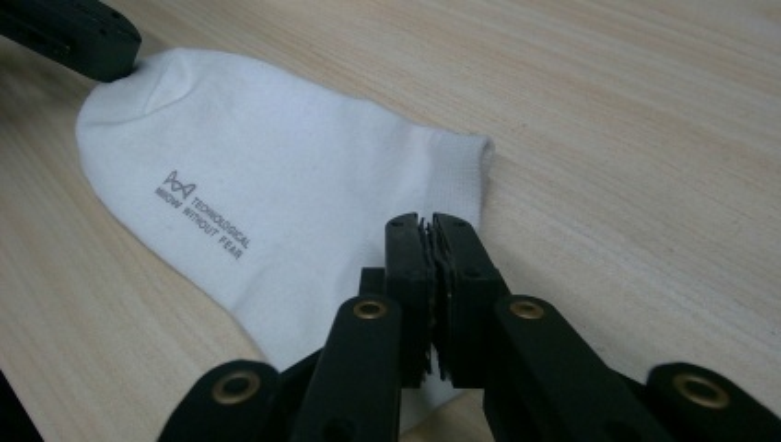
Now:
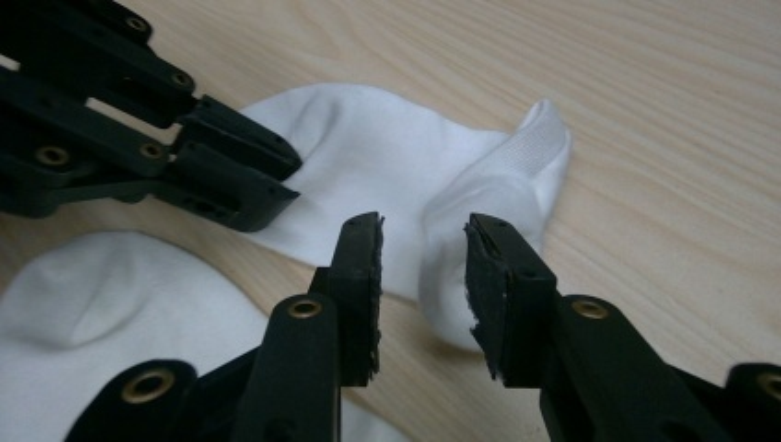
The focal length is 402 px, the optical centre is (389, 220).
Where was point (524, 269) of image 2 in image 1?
on the gripper
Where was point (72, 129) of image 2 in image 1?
moved
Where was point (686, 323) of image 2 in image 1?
[676, 28]
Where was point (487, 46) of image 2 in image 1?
out of view
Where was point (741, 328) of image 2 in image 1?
[736, 22]
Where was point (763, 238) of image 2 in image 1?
out of view
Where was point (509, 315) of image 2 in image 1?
on the gripper
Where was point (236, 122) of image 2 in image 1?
moved
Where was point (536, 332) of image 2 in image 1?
on the gripper
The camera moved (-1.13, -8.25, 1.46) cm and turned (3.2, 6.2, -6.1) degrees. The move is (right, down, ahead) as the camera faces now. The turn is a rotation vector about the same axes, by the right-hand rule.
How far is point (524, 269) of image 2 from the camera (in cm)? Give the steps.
In image 1: it moves with the camera, so can't triangulate
Depth ≈ 7.2 cm
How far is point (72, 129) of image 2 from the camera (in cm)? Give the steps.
In image 1: it moved, so can't triangulate
Depth ≈ 9.8 cm
